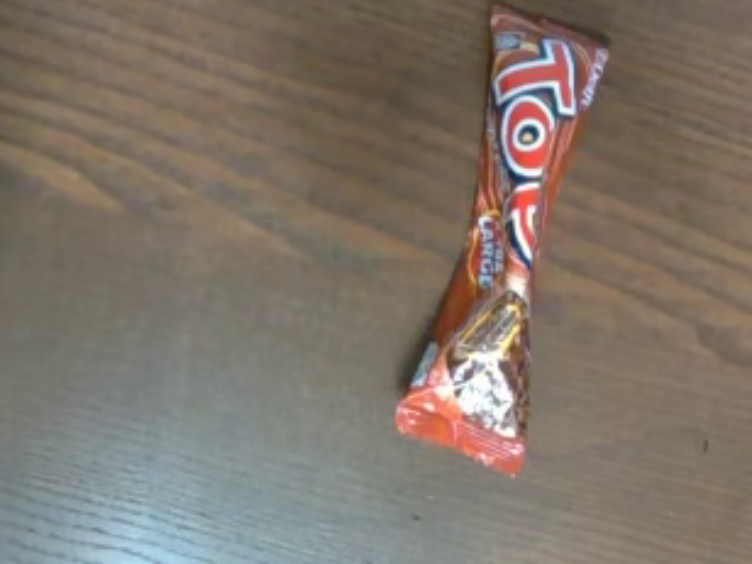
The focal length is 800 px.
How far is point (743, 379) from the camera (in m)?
0.332
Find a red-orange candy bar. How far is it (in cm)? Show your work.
Location: (465, 404)
Edges: (457, 447), (557, 26)
Size in the image = sqrt((557 - 457)^2 + (447 - 26)^2) = 433 px
Real size ≈ 16.9 cm
Depth = focal length * real size / size in the image = 800 * 16.9 / 433 = 31.2 cm
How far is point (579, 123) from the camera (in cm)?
31.1
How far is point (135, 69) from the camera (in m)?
0.320
